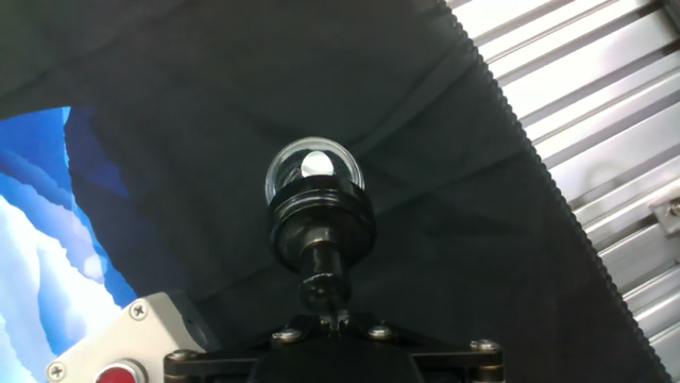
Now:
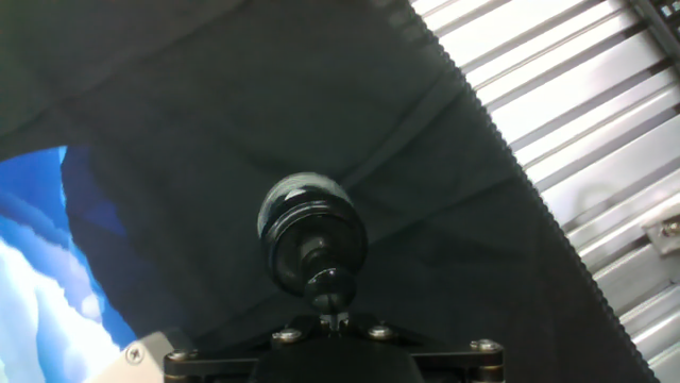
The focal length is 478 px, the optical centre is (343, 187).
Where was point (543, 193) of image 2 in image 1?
[550, 169]
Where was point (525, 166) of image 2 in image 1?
[534, 141]
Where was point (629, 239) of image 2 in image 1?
[636, 218]
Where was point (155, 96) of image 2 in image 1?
[162, 57]
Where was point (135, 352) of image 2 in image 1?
[139, 308]
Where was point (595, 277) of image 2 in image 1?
[600, 254]
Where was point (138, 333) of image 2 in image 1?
[140, 293]
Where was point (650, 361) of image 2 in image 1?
[652, 338]
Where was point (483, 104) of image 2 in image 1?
[495, 77]
